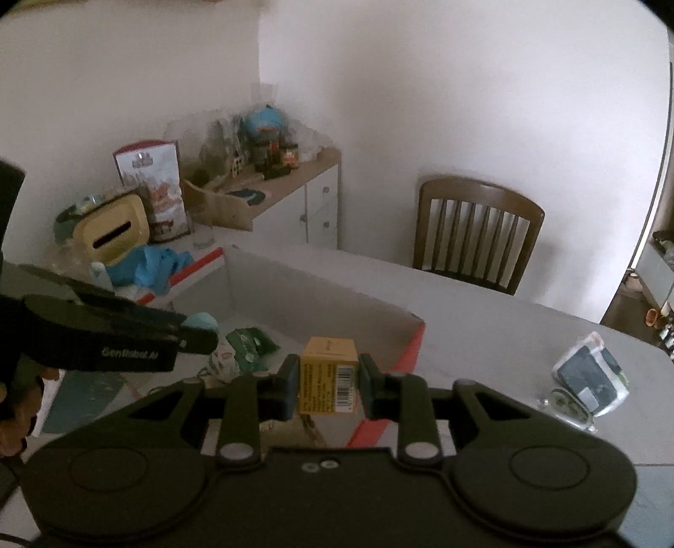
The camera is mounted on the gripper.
straight-line distance the small yellow carton at (328, 375) to the point at (311, 363) (centimeters) ... 0.9
closest to lens, the point at (303, 470) or the small yellow carton at (328, 375) ... point at (303, 470)
depth of the grey-blue pouch at (590, 373) (centimeters) ... 28.8
the point at (316, 383) z distance from camera (centimeters) ... 12.7
farther from camera (the point at (588, 368) vs the point at (332, 23)) ... point at (332, 23)
estimated 3D distance, the grey-blue pouch at (590, 373) to the point at (95, 382) (centimeters) ... 65.2
the point at (146, 328) depth from viewpoint (centimeters) ... 13.3
further back: the point at (95, 382) or the point at (311, 363) ... point at (95, 382)
